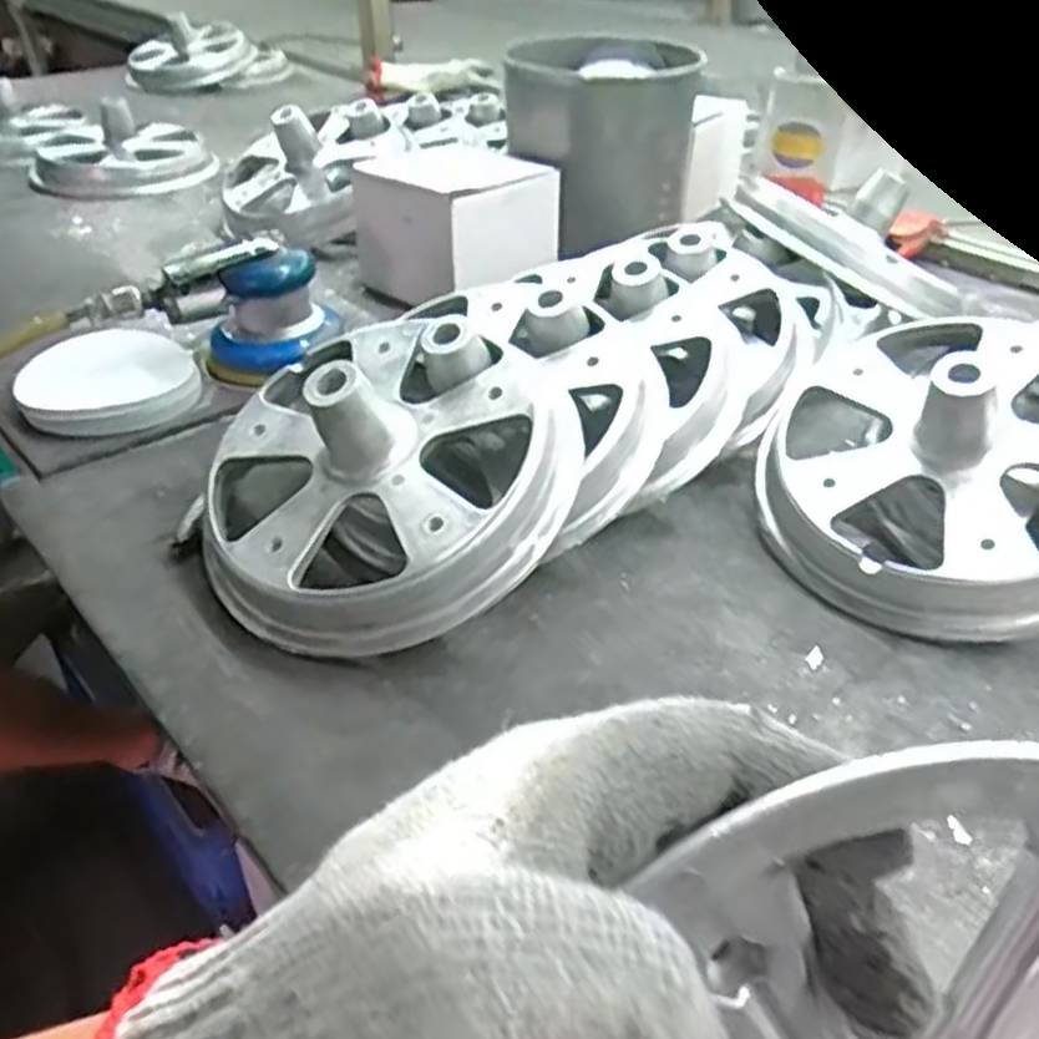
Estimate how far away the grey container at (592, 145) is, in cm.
86.7
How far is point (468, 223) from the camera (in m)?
0.755
